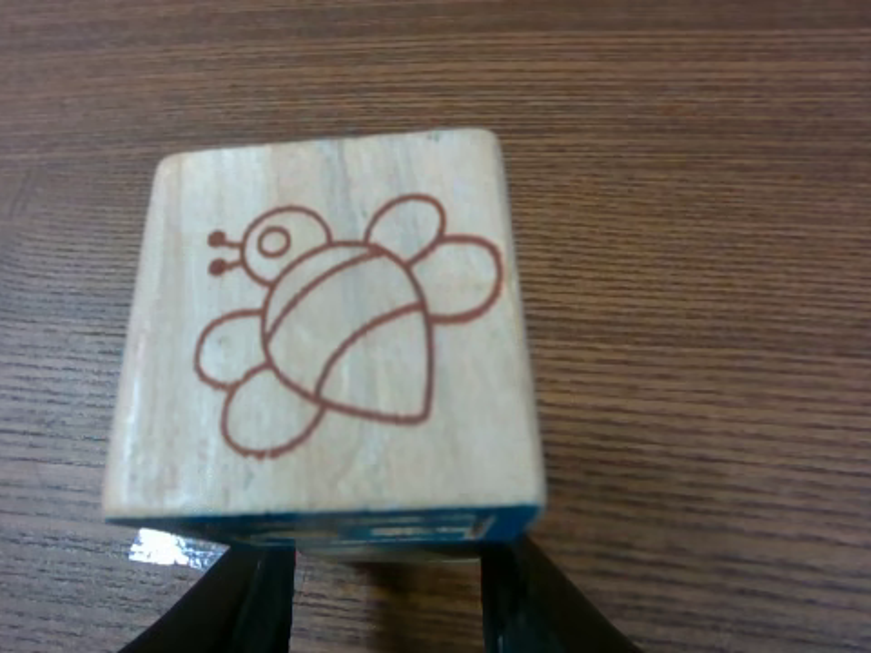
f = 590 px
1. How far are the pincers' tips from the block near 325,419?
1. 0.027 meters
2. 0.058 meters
2
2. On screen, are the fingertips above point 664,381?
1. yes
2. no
2
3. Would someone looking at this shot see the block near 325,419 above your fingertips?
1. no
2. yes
2
